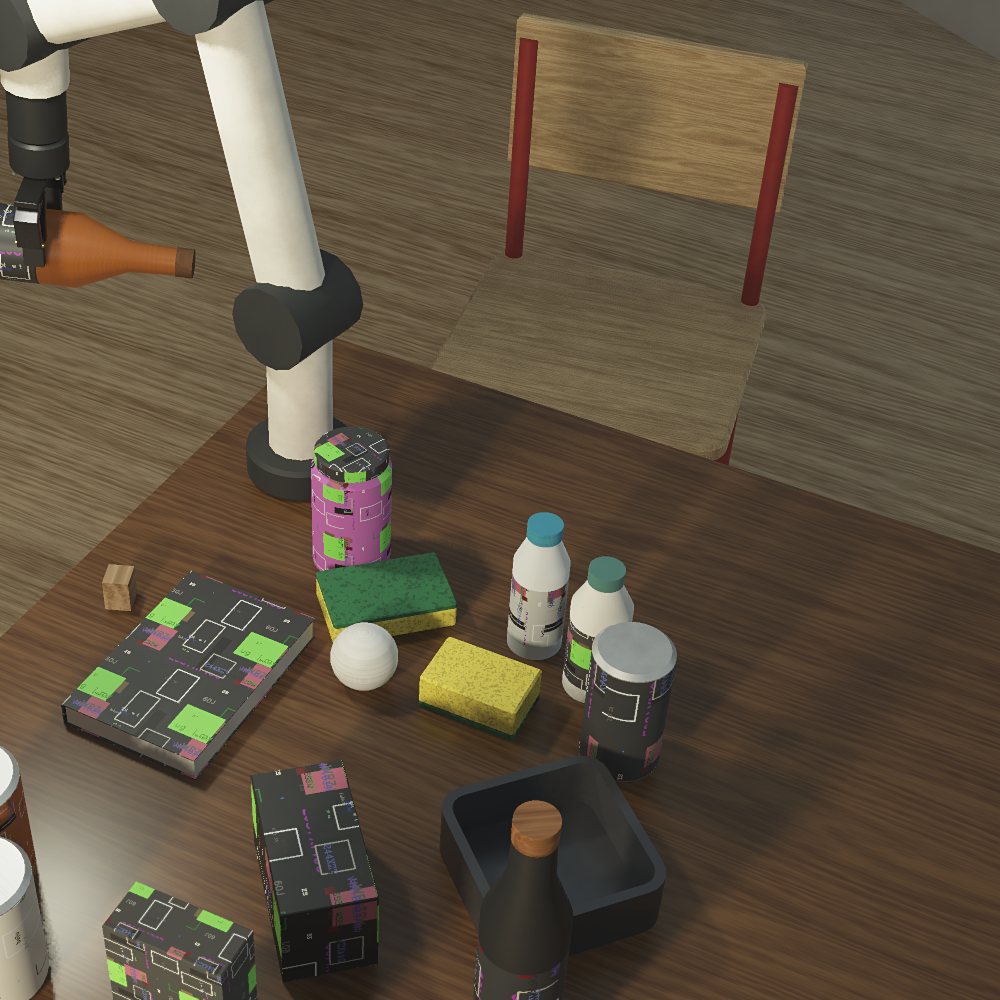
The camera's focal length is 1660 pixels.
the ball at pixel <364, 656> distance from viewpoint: 4.5 ft
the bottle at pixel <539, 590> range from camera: 4.5 ft
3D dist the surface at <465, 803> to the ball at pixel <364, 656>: 0.5 ft
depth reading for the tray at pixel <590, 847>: 4.2 ft
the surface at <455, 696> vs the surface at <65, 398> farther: The surface at <65, 398>
